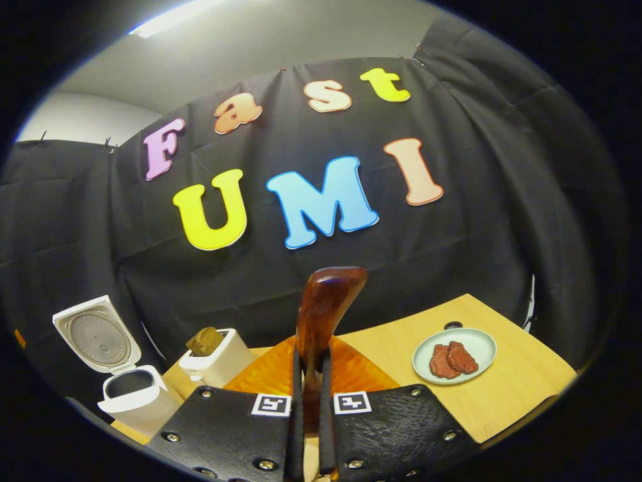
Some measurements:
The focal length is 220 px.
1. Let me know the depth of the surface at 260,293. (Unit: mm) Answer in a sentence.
The scene depth at the surface at 260,293 is 807mm.
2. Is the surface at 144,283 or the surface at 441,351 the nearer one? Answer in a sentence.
Checking the surface at 144,283 against the surface at 441,351, the one with less depth is the surface at 441,351.
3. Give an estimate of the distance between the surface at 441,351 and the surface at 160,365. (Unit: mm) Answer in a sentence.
The real-world distance between the surface at 441,351 and the surface at 160,365 is approximately 1387mm.
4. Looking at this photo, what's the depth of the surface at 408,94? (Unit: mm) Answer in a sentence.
The z-distance from the camera to the surface at 408,94 is 701mm.
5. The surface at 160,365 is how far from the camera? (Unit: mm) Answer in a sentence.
The distance from the camera to the surface at 160,365 is 787mm.
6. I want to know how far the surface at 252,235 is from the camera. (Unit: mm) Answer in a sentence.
The depth of the surface at 252,235 is 796mm.
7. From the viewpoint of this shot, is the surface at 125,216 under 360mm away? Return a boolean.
False
